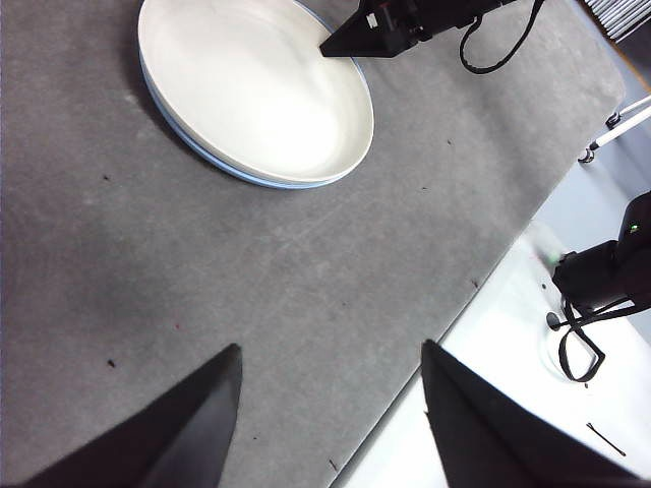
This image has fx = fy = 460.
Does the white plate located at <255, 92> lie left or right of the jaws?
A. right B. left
B. left
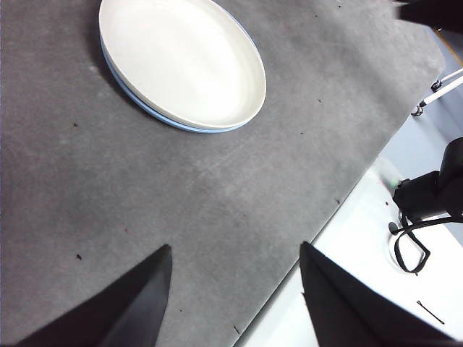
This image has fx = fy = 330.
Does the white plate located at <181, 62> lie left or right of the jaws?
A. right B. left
B. left
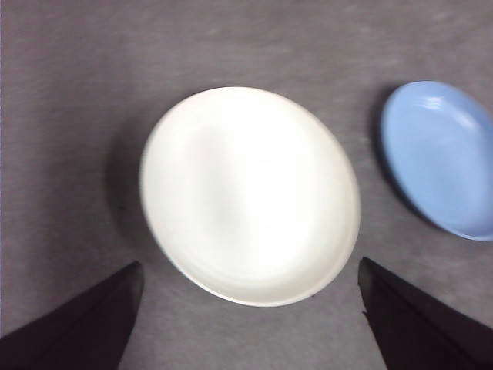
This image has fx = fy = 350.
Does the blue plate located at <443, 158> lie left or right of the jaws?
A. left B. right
B. right
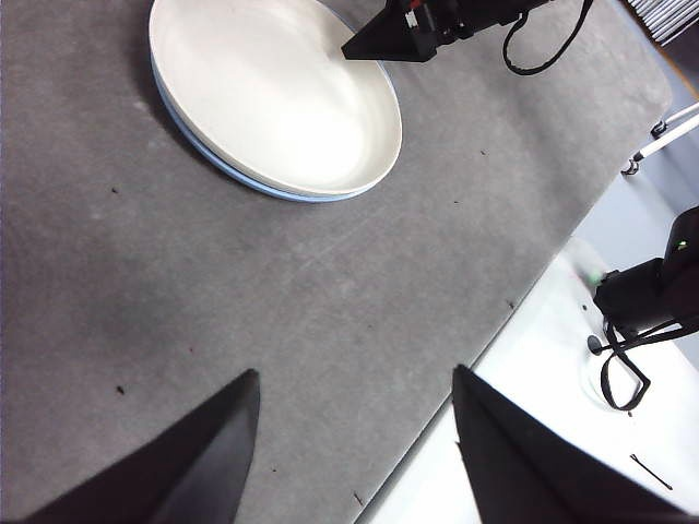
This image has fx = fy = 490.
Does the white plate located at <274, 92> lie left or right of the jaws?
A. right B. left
B. left
